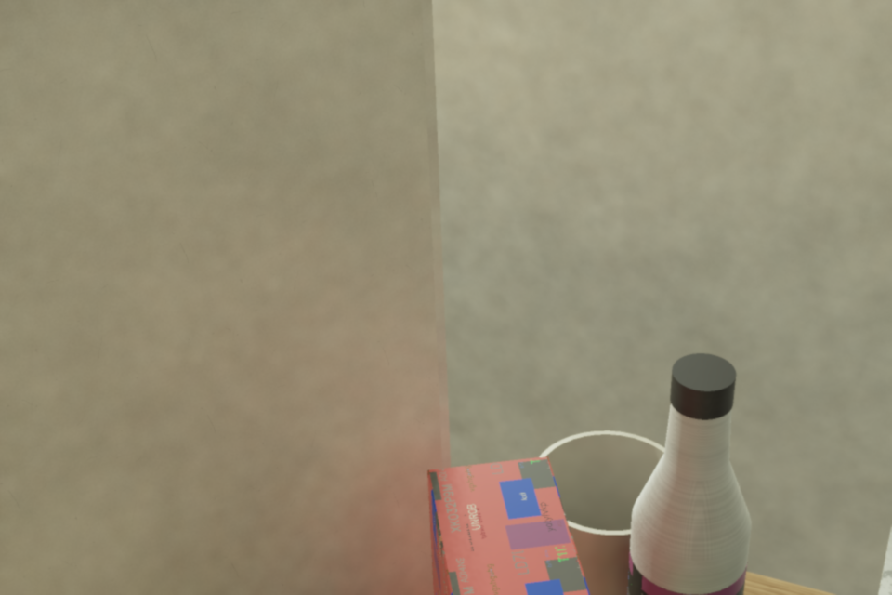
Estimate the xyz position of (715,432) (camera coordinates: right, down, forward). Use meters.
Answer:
(0.128, 0.064, 0.663)

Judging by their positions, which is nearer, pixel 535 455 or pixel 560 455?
pixel 560 455

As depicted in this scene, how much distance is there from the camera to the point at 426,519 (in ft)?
2.435

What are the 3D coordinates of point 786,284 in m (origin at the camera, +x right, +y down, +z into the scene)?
(0.266, -0.011, 1.095)

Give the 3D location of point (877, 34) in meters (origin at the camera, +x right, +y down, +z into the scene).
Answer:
(0.297, -0.181, 0.963)

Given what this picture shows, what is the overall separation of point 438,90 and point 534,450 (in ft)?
1.181

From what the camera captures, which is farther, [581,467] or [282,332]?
[581,467]

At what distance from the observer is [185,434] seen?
62.9 cm

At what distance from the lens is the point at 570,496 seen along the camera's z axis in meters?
0.858

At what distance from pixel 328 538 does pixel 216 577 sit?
2.42 inches

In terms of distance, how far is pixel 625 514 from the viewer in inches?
34.13

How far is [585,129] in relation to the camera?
1093 mm

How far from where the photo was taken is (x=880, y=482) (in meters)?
1.158

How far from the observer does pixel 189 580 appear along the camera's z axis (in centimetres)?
67.1

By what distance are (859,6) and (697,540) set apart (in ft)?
1.471

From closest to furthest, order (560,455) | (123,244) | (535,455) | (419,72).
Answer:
(123,244)
(419,72)
(560,455)
(535,455)

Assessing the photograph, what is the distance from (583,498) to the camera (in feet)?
2.829

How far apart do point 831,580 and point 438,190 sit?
74.4 centimetres

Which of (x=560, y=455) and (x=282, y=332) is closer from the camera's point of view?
(x=282, y=332)

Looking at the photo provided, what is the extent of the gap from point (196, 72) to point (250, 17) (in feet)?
0.099

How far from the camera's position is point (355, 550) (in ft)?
2.376

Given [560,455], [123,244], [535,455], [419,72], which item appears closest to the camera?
[123,244]

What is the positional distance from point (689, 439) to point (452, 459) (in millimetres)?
689
